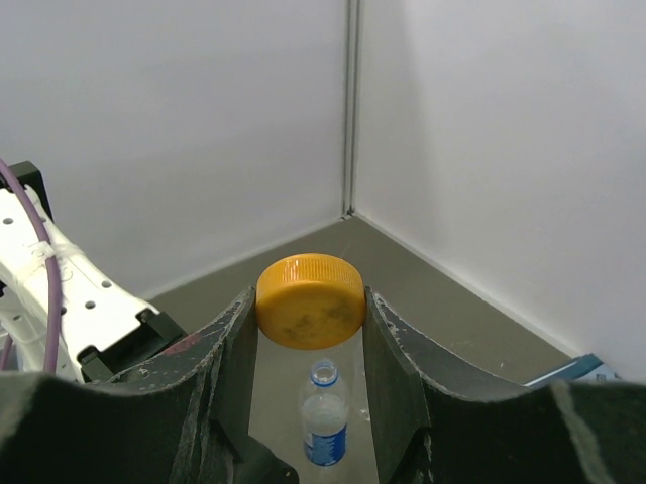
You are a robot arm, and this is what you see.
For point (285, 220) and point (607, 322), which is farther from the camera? point (285, 220)
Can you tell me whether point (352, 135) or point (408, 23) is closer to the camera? point (408, 23)
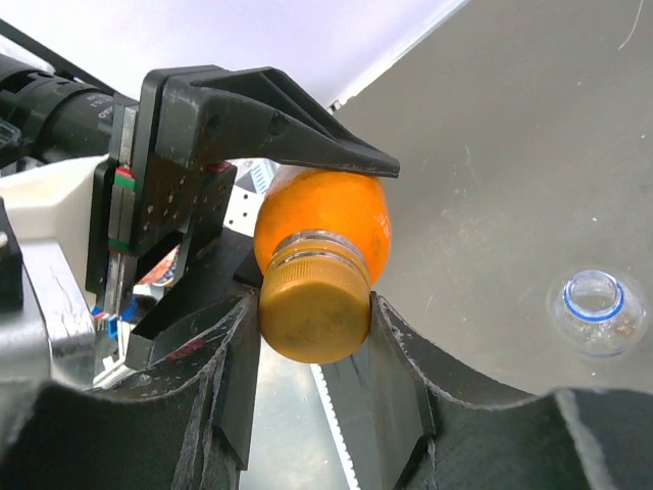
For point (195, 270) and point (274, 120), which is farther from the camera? point (195, 270)
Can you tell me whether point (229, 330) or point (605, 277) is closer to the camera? point (229, 330)
